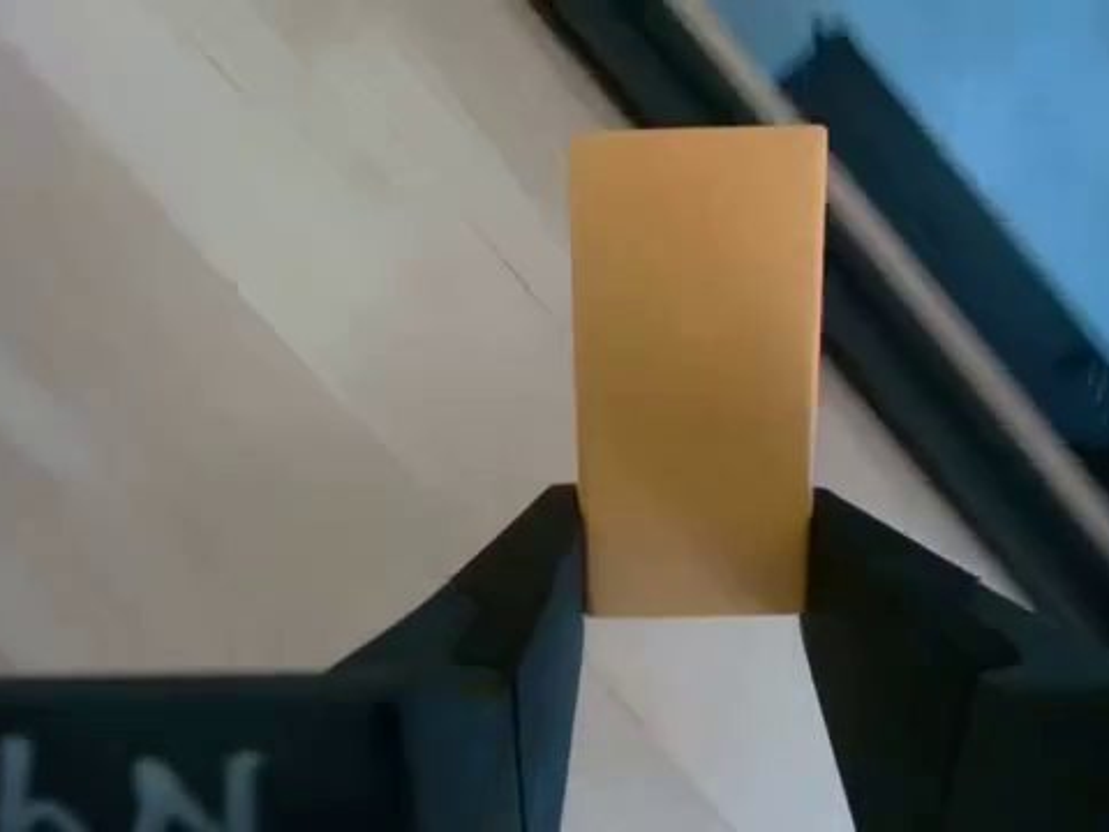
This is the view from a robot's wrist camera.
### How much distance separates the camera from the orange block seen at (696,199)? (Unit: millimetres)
89 millimetres.

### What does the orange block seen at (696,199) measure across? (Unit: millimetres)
30 millimetres.

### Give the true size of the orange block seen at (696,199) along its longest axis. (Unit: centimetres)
6.1 centimetres.

